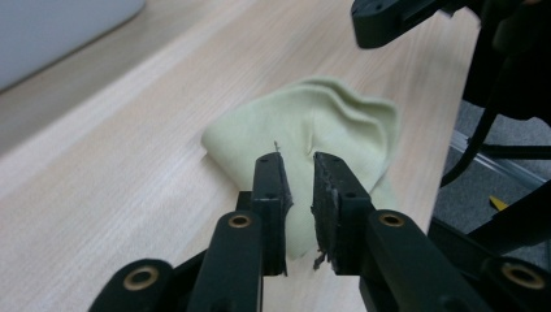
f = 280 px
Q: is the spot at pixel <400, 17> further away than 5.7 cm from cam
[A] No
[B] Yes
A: [B] Yes
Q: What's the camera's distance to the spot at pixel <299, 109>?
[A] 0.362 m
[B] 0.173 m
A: [B] 0.173 m
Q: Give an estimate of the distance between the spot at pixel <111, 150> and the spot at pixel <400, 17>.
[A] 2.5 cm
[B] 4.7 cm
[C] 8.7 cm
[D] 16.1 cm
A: [D] 16.1 cm
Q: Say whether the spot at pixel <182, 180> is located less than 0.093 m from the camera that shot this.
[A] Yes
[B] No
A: [B] No
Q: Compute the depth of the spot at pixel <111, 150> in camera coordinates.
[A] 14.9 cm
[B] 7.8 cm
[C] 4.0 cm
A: [A] 14.9 cm
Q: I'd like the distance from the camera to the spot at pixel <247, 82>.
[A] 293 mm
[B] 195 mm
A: [B] 195 mm
